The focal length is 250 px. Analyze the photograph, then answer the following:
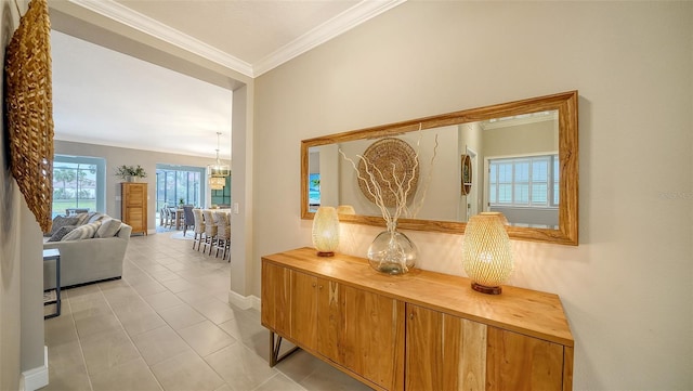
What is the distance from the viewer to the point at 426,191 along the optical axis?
5.28ft

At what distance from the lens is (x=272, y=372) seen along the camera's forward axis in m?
1.82

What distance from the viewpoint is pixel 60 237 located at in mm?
3869

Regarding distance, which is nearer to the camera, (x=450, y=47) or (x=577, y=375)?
(x=577, y=375)

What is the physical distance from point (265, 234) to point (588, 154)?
8.43 ft

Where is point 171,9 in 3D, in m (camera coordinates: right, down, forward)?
(-1.35, -1.44, 1.92)

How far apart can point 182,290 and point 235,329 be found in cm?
145

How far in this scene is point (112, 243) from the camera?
11.9 ft

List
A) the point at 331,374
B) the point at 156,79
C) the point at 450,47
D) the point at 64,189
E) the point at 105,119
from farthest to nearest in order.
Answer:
1. the point at 64,189
2. the point at 105,119
3. the point at 156,79
4. the point at 331,374
5. the point at 450,47

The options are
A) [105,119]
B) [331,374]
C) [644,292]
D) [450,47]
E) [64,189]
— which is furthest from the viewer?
[64,189]

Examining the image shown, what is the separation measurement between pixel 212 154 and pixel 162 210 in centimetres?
291

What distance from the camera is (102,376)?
1.75m

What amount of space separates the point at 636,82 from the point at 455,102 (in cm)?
72

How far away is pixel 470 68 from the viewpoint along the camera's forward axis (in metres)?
1.43

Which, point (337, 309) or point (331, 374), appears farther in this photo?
point (331, 374)

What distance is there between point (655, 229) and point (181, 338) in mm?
3203

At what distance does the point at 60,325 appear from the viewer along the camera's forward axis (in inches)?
94.1

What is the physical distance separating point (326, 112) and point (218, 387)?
85.5 inches

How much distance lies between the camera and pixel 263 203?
271cm

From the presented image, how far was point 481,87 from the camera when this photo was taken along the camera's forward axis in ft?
4.59

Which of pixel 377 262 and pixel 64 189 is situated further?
pixel 64 189

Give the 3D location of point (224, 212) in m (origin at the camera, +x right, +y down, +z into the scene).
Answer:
(-2.41, 0.34, 4.92)

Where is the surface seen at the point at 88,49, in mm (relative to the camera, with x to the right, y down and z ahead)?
(-2669, -1511, 2568)
